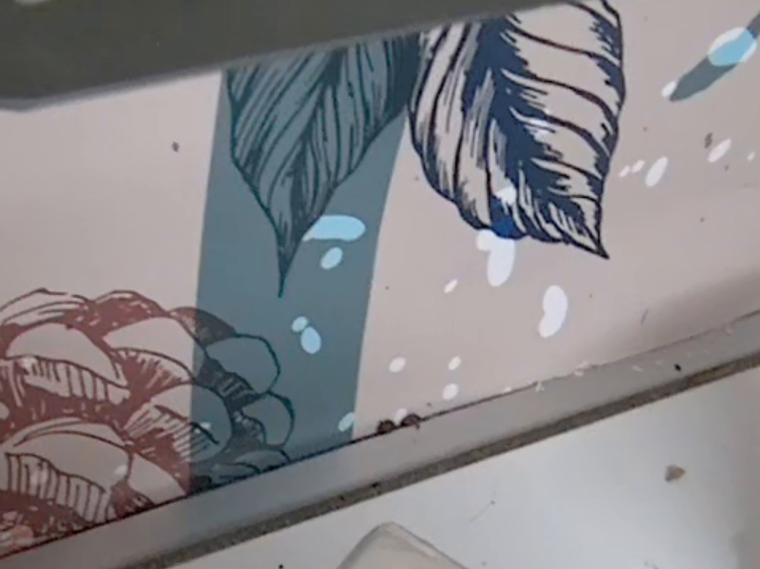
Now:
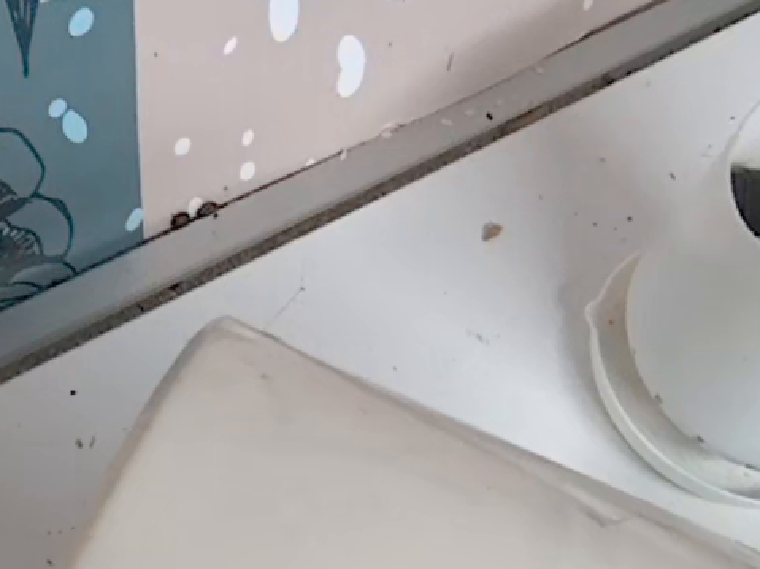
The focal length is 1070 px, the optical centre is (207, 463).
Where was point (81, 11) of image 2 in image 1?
[333, 250]
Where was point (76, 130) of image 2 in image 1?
[311, 343]
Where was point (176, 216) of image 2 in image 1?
[383, 423]
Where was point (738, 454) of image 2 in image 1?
out of view
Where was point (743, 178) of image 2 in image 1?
out of view
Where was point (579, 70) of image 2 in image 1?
out of view
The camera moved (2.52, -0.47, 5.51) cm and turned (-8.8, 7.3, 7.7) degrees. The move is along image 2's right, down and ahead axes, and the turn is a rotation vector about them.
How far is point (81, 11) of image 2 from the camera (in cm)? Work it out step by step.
Same point in image 1: (333, 250)
Lens distortion: small, but non-square pixels can throw off triangulation
Depth: about 37.3 cm
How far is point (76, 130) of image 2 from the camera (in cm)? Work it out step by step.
Same point in image 1: (311, 343)
Lens distortion: small, but non-square pixels can throw off triangulation
Depth: about 41.0 cm
